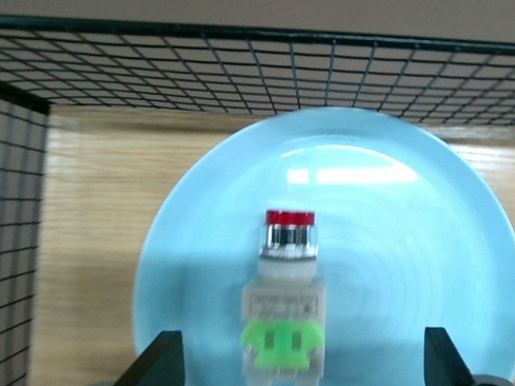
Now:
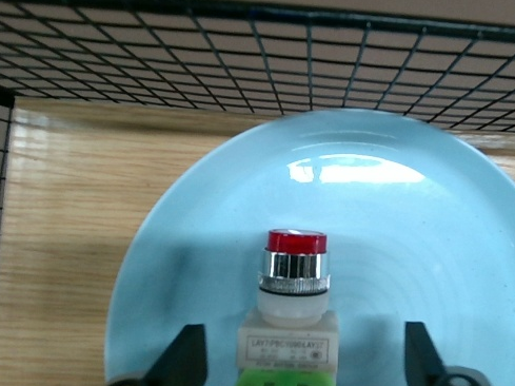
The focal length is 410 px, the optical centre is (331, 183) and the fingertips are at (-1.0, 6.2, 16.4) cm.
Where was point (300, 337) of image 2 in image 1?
[294, 295]
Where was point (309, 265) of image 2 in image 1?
[300, 236]
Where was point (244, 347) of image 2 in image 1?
[248, 303]
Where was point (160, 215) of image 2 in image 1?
[174, 201]
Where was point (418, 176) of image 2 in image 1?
[393, 163]
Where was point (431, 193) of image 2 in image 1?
[404, 178]
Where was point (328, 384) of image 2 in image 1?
[317, 332]
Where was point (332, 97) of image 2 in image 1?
[315, 98]
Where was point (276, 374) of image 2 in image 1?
[275, 325]
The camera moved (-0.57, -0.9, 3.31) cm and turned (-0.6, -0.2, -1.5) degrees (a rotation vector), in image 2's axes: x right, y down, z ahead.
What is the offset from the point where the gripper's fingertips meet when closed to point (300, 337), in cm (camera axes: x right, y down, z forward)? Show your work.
Same point in image 1: (294, 295)
Lens distortion: small
With the camera's turn undone = (294, 295) rotated by (0.6, 0.2, 1.5) degrees = (293, 289)
Disparity in y = 289 - 337 = -48 px
Pixels from centre = 289 - 183 = 106 px
Depth = (focal length * move down - pixels from centre * move ahead) / disparity = (410 * (-0.9) - 106 * 3.31) / (-48) = (-369 - 350.86) / (-48) = -719.86 / (-48) = 15.0 cm
Right of the camera = (x - centre x) * depth / focal length = (300 - 331) * 15.0 / 410 = -1.1 cm
Down from the camera = (y - centre y) * depth / focal length = (337 - 183) * 15.0 / 410 = 5.6 cm
From the fingertips = (right, down, depth) - fingertips = (-1.1, 5.6, 15.0) - (-1.0, 6.2, 16.4) = (-0.1, -0.6, -1.4) cm
Between the fingers? yes
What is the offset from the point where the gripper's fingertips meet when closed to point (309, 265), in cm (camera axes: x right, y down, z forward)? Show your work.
Same point in image 1: (300, 236)
Lens distortion: small
With the camera's turn undone = (300, 236) rotated by (0.6, 0.2, 1.5) degrees = (300, 231)
Disparity in y = 231 - 265 = -34 px
Pixels from centre = 231 - 183 = 48 px
Depth = (focal length * move down - pixels from centre * move ahead) / disparity = (410 * (-0.9) - 48 * 3.31) / (-34) = (-369 - 158.88) / (-34) = -527.88 / (-34) = 15.5 cm
Right of the camera = (x - centre x) * depth / focal length = (309 - 331) * 15.5 / 410 = -0.8 cm
Down from the camera = (y - centre y) * depth / focal length = (265 - 183) * 15.5 / 410 = 3.1 cm
From the fingertips = (right, down, depth) - fingertips = (-0.8, 3.1, 15.5) - (-1.0, 6.2, 16.4) = (0.2, -3.1, -0.9) cm
Between the fingers? no
